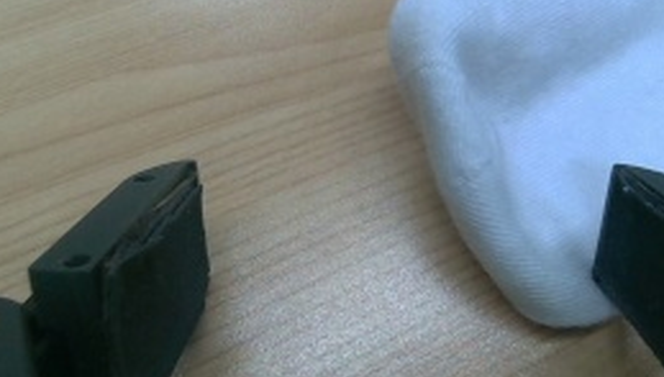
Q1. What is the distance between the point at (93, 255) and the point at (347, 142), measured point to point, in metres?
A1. Around 0.063 metres.

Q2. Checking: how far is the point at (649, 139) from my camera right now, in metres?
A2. About 0.111 metres from the camera.

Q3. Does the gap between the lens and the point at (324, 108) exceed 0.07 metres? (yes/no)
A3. Yes

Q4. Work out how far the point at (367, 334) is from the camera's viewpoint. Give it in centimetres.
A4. Looks like 10.0 centimetres.

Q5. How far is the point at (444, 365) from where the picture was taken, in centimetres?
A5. The camera is 9.7 centimetres from the point at (444, 365).

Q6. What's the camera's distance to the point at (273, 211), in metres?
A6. I'd say 0.112 metres.

